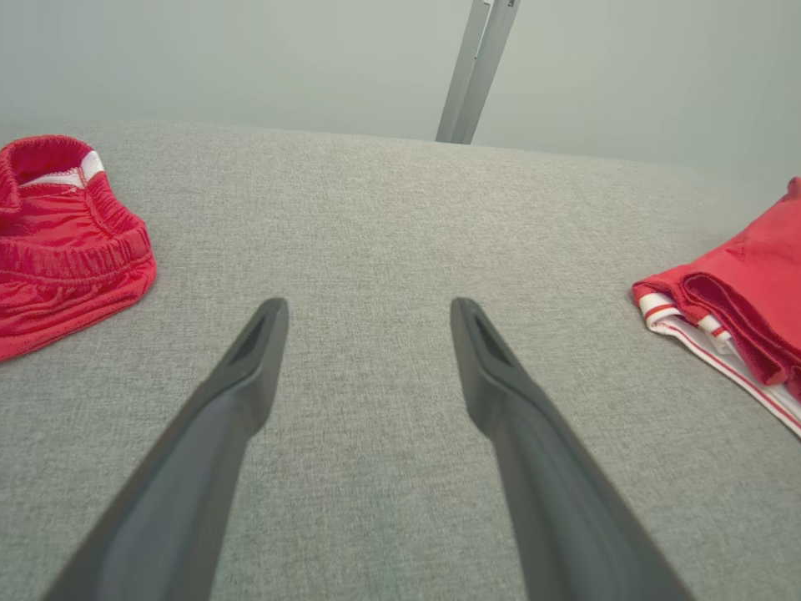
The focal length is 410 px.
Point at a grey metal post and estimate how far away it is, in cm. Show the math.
Location: (477, 66)
Opposite edges: (455, 63), (494, 75)
Size in the image = √((494 - 455)² + (75 - 63)²) = 41 px
Real size ≈ 7.0 cm
Depth = focal length · real size / size in the image = 410 · 7.0 / 41 = 70.0 cm
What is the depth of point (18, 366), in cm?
16.9
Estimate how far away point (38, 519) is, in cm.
13.4
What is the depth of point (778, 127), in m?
0.81
